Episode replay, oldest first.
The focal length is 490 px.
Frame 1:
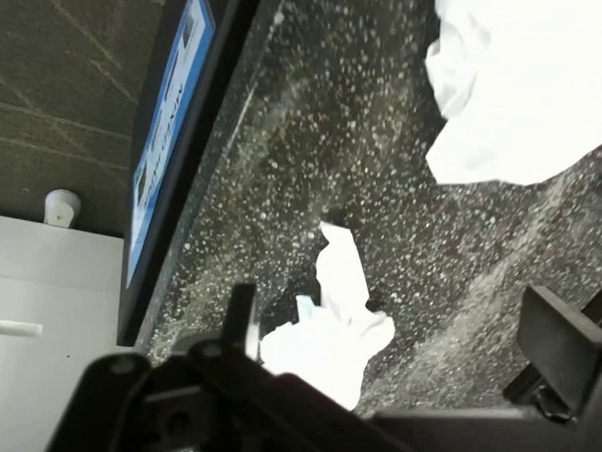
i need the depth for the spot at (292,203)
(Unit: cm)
26.0 centimeters
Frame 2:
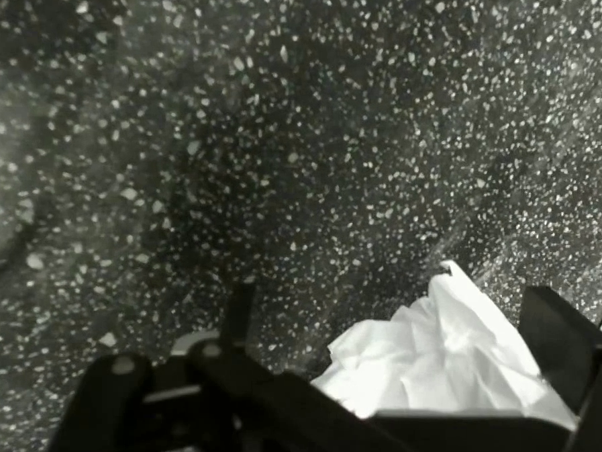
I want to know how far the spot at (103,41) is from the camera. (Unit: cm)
13.2 centimeters
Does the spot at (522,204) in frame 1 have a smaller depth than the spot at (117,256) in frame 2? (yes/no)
No
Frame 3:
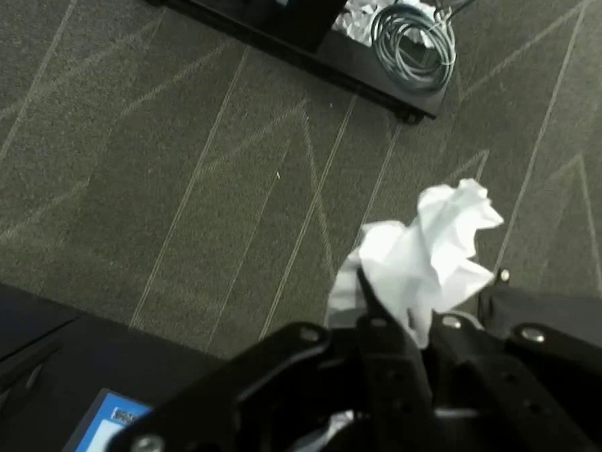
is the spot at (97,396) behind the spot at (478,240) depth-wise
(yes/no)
No
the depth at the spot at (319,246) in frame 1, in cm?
28.2 centimeters
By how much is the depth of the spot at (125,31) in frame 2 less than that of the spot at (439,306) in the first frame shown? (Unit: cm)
20.9 centimeters
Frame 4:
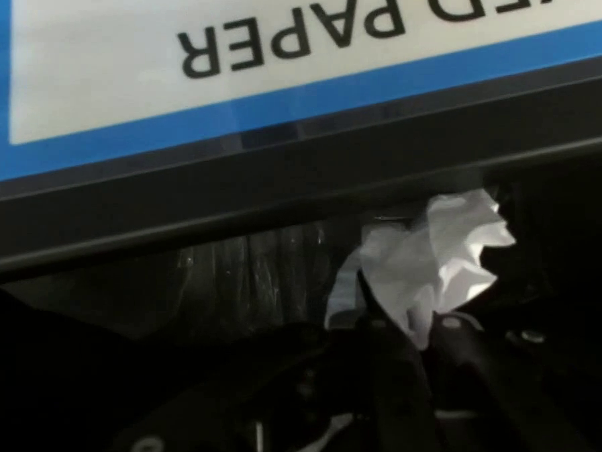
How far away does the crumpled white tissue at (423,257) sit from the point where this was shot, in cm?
14.5 centimeters
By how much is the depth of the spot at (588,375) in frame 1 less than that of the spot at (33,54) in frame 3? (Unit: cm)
73.4 centimeters
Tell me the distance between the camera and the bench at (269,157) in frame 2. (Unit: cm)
16.2 centimeters
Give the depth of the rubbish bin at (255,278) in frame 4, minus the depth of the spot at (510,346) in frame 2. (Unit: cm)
32.3 centimeters
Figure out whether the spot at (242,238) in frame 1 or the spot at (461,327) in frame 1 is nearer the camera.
The spot at (242,238) in frame 1
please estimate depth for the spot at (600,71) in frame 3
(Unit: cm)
111.5 centimeters
